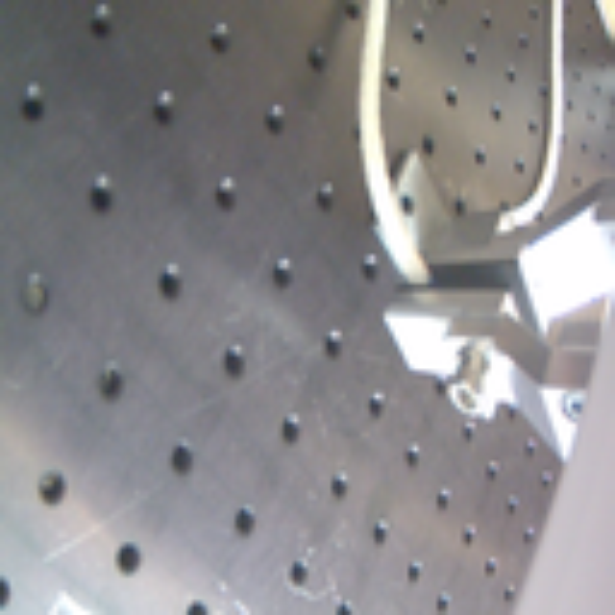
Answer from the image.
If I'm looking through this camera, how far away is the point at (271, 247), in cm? I'd estimate 14.5 centimeters.
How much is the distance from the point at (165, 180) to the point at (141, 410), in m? My estimate is 0.044 meters.
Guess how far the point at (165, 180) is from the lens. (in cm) Close to 12.7 centimeters.
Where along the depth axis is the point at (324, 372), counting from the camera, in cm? That's 15.6 centimeters.
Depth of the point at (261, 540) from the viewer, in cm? The point at (261, 540) sits about 14.2 centimeters away.
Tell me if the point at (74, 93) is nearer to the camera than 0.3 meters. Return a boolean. True
